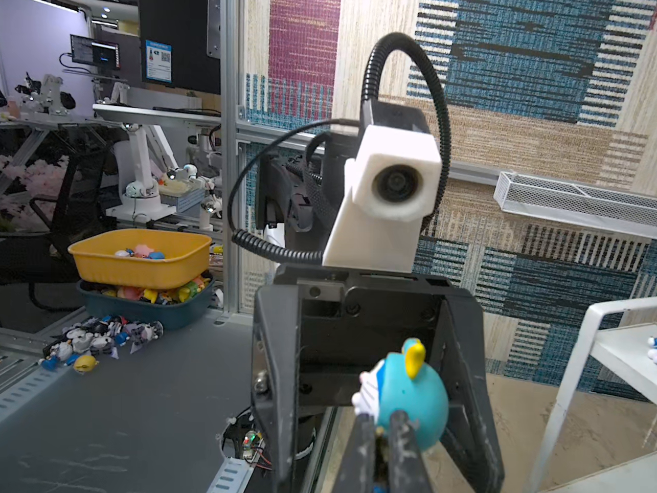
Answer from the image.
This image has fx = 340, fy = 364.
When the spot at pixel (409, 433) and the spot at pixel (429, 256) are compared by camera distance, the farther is the spot at pixel (429, 256).
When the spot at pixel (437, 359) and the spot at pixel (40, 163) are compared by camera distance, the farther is the spot at pixel (40, 163).
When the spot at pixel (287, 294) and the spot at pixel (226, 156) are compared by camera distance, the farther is the spot at pixel (226, 156).
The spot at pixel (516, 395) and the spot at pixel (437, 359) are 62cm apart.
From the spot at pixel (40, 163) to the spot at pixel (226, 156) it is 292cm.
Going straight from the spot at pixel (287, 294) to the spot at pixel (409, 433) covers 10cm.
